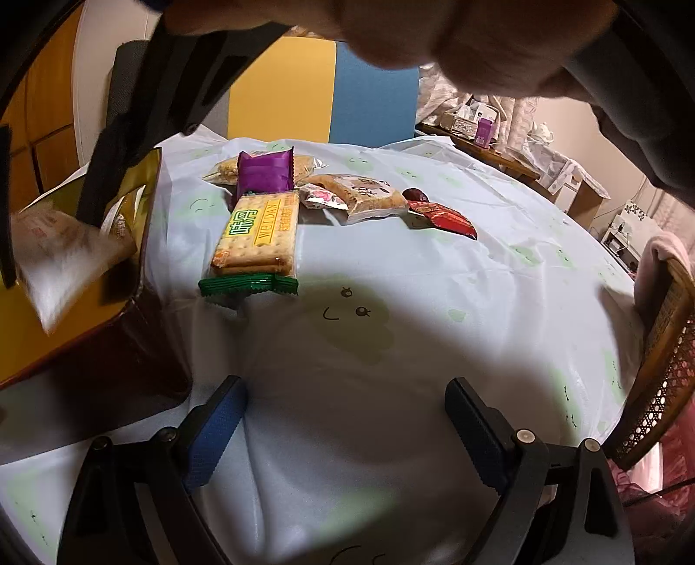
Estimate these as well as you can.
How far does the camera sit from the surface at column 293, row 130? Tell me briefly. From the viewpoint of this photo, the surface at column 293, row 130 is 81.9cm away.
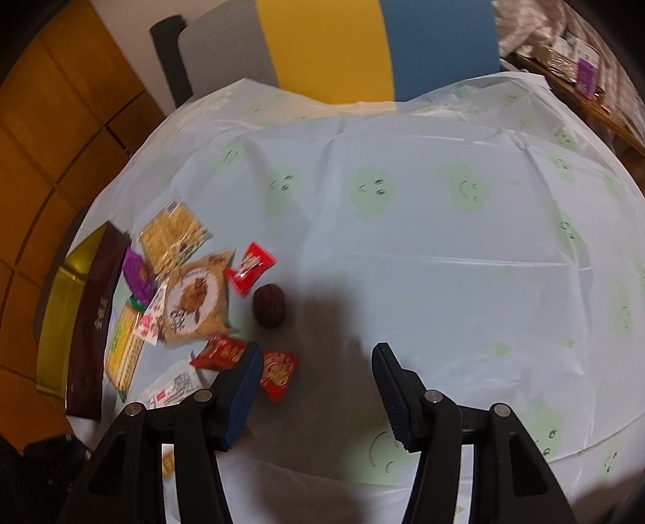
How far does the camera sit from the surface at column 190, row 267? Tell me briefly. From the viewpoint of this photo, the surface at column 190, row 267 is 20.6cm away.
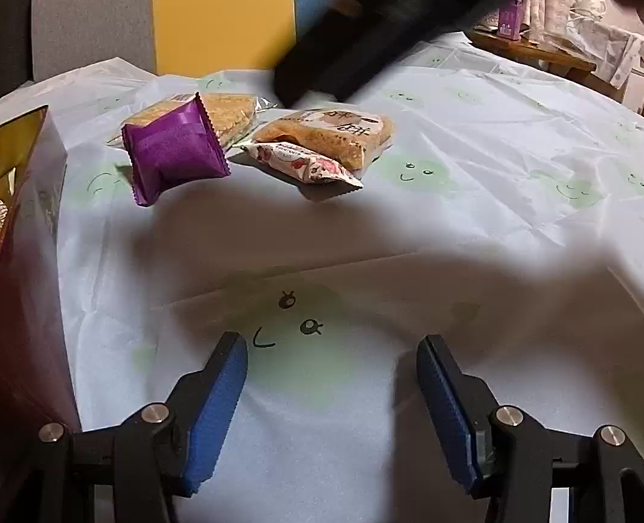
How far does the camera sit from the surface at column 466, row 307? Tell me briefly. From the viewpoint of this photo, the surface at column 466, row 307 is 14.7cm away.
